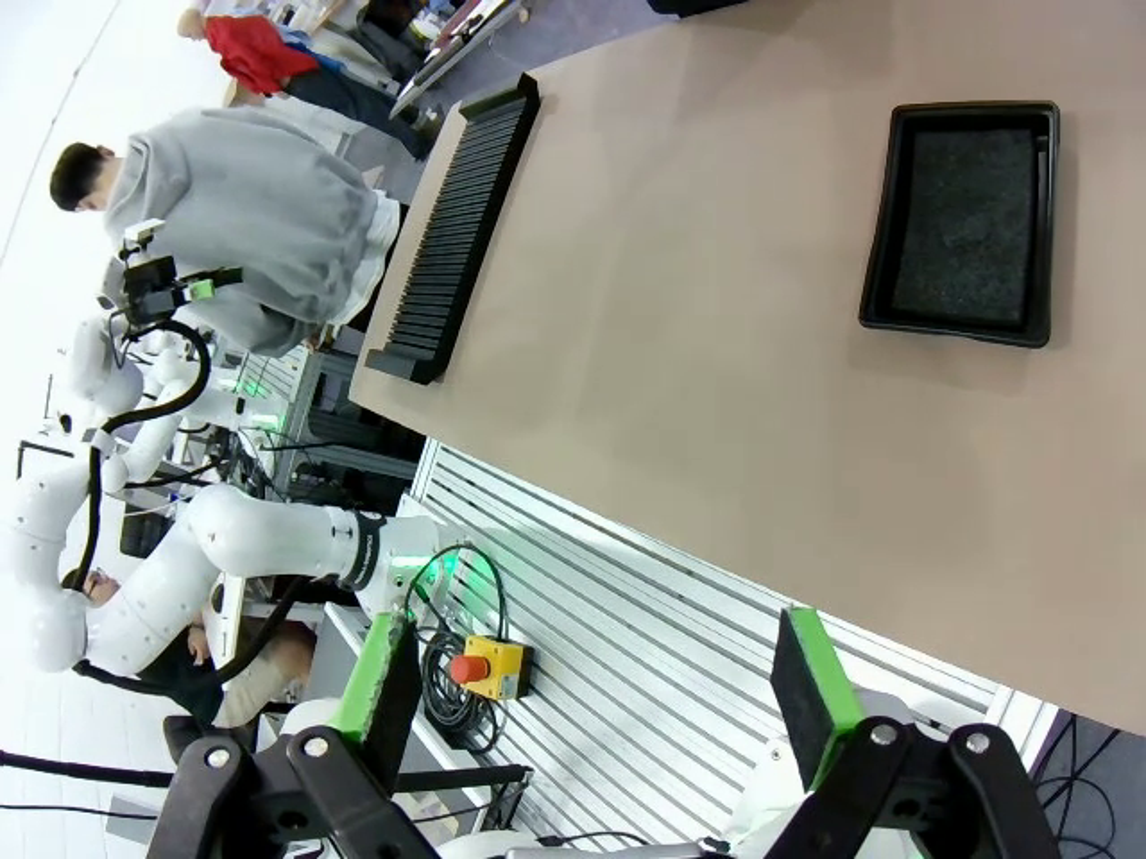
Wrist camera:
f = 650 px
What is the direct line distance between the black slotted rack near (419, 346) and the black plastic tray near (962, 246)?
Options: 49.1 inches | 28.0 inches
28.0 inches
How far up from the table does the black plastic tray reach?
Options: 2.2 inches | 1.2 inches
1.2 inches
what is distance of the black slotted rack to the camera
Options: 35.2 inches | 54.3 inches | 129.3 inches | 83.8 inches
35.2 inches
